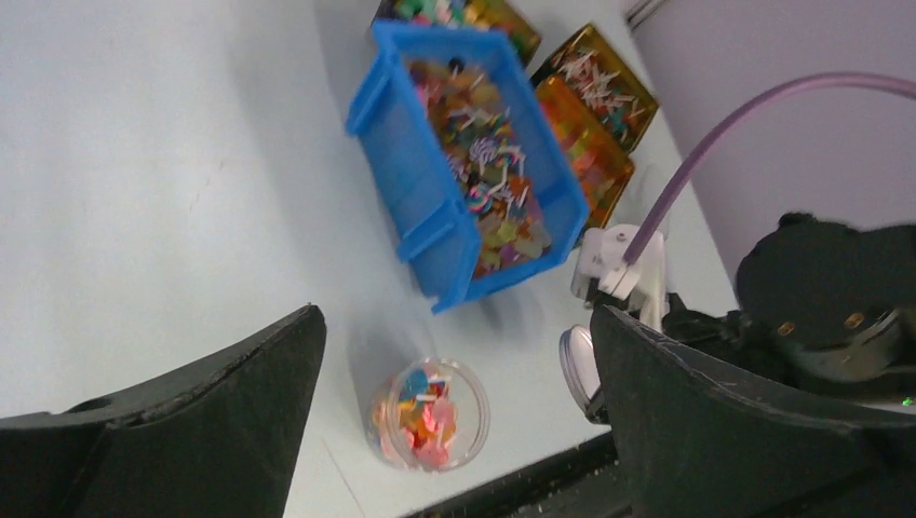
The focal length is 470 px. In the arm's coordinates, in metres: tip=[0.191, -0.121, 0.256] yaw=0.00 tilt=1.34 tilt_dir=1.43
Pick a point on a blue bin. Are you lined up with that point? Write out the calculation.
Blue bin: at (440, 245)
Spot straight below the gripper: (287, 404)
Offset right in the image ~ 0.092 m
Offset up in the image ~ 0.126 m
Image right, in the arm's axes = (cos(yaw), sin(yaw)) = (cos(0.00), sin(0.00)) = (1.000, 0.000)
Image up, in the arm's axes = (-sin(yaw), cos(yaw)) = (0.000, 1.000)
Move = offset right * image right + offset up * image up = 0.092 * (1.000, 0.000) + 0.126 * (0.000, 1.000) = (0.092, 0.126) m
Goal = tip + move = (0.191, -0.121) + (0.092, 0.126) = (0.283, 0.005) m
Length of the move = sqrt(0.092**2 + 0.126**2) = 0.156 m
Lined up (within 0.02 m)? 0.156 >= 0.02, so no
